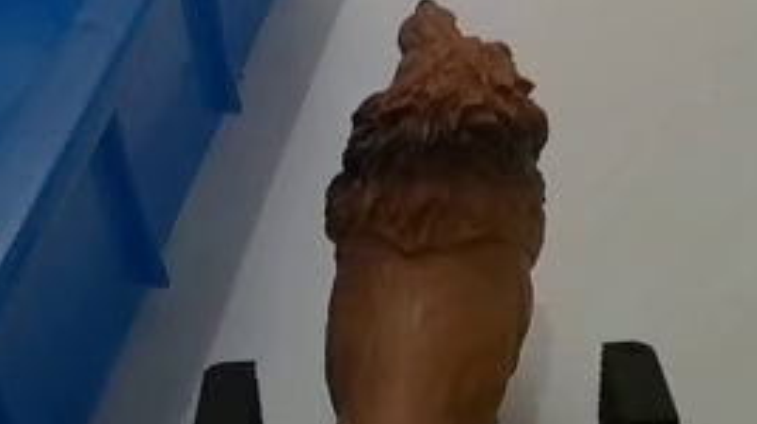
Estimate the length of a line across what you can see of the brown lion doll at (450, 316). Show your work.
Actual span ≈ 3.1 cm
Endpoints: (327, 306), (530, 324)
Apparent span = √((530 − 327)² + (324 − 306)²) = 204 px
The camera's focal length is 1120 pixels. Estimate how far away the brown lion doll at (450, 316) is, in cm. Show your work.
Distance = focal length × actual span / apparent span = 1120 × 3.1 / 204 = 17.0 cm
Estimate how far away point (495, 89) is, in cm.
17.4
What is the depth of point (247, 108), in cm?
26.1
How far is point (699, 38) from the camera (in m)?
0.28
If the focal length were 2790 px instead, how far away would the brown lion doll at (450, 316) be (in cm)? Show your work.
Distance = focal length × actual span / apparent span = 2790 × 3.1 / 204 = 42.4 cm
